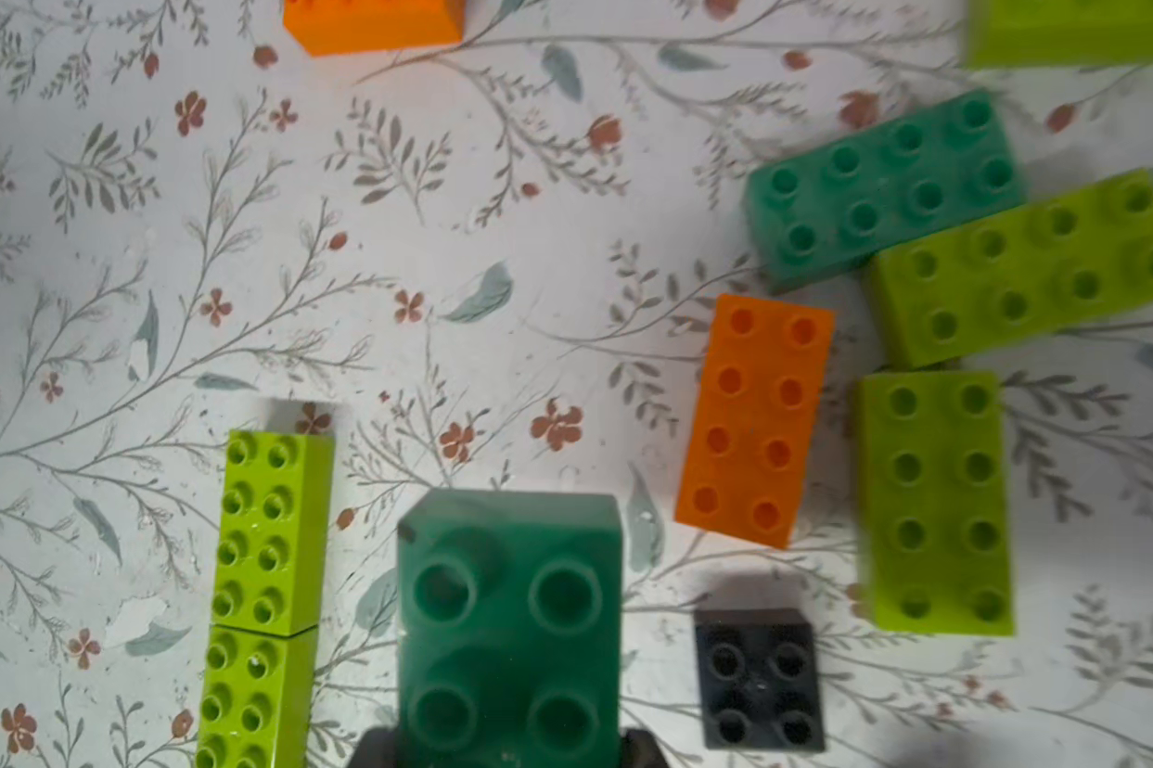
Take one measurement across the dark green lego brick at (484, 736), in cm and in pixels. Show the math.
Physical size ≈ 3.0 cm
Opposite edges: (400, 735), (619, 738)
Apparent size = sqrt((619 - 400)^2 + (738 - 735)^2) = 219 px
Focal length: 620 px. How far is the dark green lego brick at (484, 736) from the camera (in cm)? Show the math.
Depth = focal length * physical size / apparent size = 620 * 3.0 / 219 = 8.5 cm
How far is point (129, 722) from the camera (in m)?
0.248
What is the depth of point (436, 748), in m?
0.084
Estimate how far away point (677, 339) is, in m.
0.202
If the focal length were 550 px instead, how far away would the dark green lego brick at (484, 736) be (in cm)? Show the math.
Depth = focal length * physical size / apparent size = 550 * 3.0 / 219 = 7.5 cm
